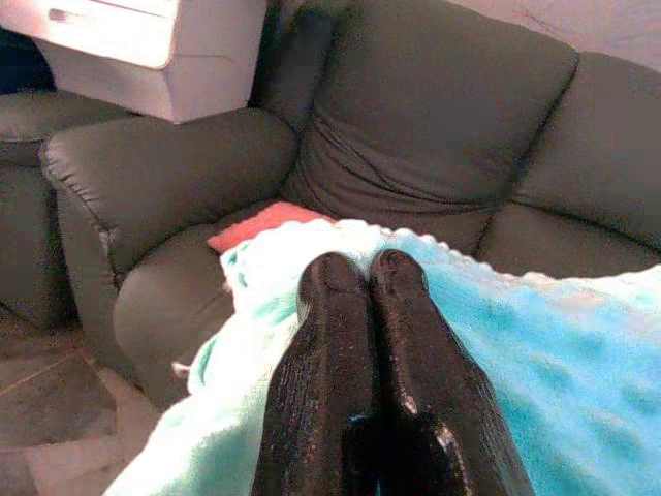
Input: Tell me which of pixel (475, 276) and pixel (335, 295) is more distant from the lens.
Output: pixel (475, 276)
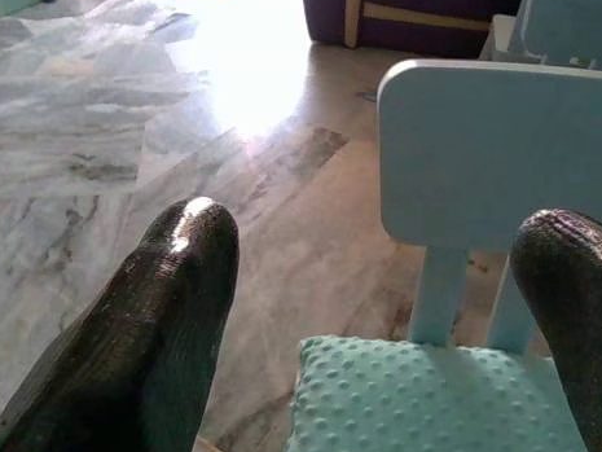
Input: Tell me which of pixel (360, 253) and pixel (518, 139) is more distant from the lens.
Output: pixel (360, 253)
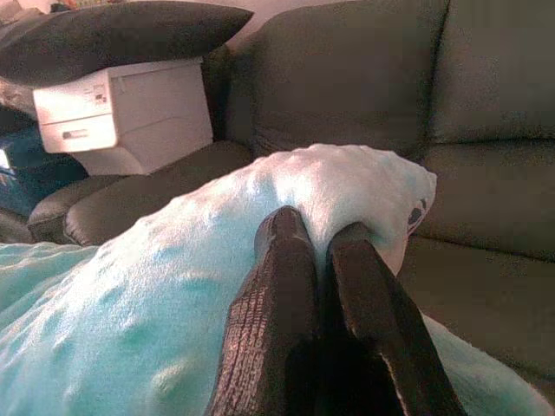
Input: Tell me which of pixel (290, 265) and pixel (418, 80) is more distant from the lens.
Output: pixel (418, 80)
